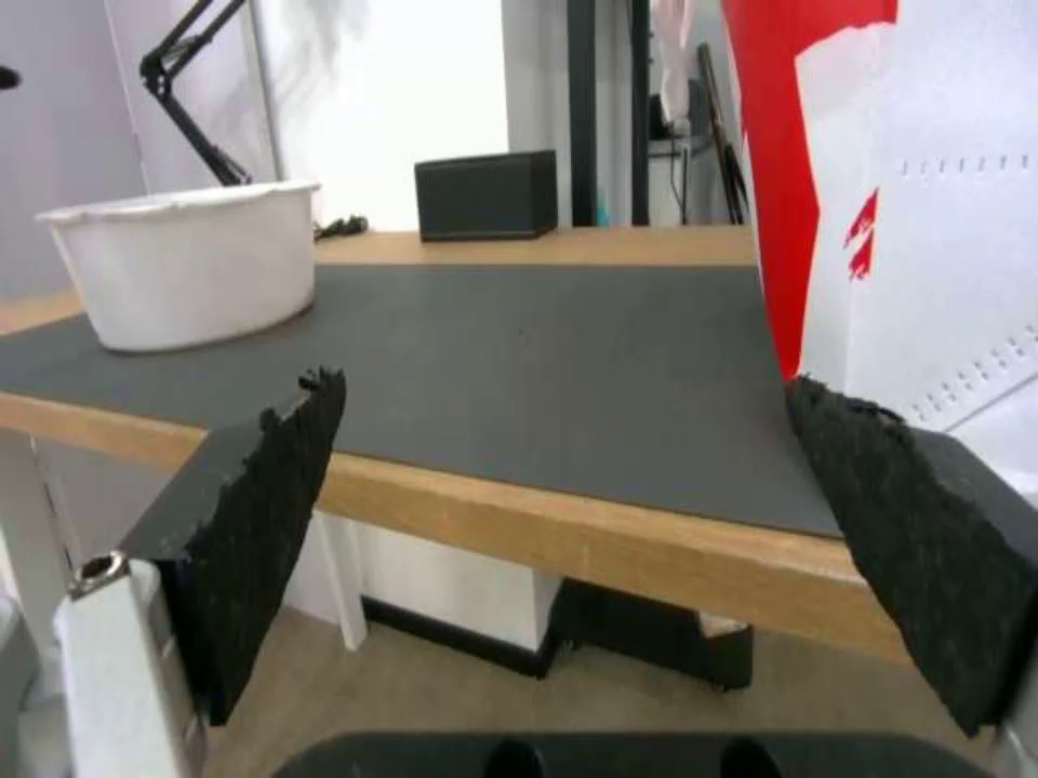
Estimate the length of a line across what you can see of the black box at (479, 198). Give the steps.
Physical size ≈ 22.4 cm
Edge pixels: (418, 204), (556, 192)
Size in the image = √((556 − 418)² + (204 − 192)²) = 139 px
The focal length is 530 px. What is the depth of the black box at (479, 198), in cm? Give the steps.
Depth = focal length × physical size ÷ size in the image = 530 × 22.4 ÷ 139 = 85.4 cm
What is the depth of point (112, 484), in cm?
116.3
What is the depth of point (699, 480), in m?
0.25
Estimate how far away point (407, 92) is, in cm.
96.9
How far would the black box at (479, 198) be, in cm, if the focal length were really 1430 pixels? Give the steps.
Depth = focal length × physical size ÷ size in the image = 1430 × 22.4 ÷ 139 = 230.4 cm
